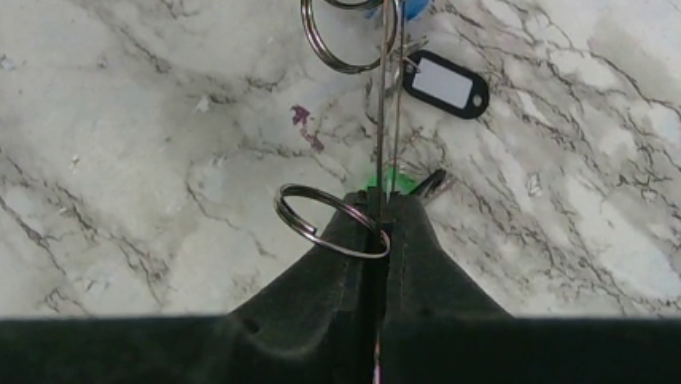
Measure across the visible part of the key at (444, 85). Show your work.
True span ~ 2.2 cm
Opposite edges: (435, 105), (455, 64)
Span in the image = sqrt((455 - 435)**2 + (105 - 64)**2) = 46 px
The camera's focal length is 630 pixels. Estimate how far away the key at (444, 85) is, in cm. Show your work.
Depth = focal length * true span / span in the image = 630 * 2.2 / 46 = 30.1 cm
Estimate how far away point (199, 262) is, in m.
0.287
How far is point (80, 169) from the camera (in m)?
0.290
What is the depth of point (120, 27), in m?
0.298
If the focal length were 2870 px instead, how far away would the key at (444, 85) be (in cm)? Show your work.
Depth = focal length * true span / span in the image = 2870 * 2.2 / 46 = 137.3 cm
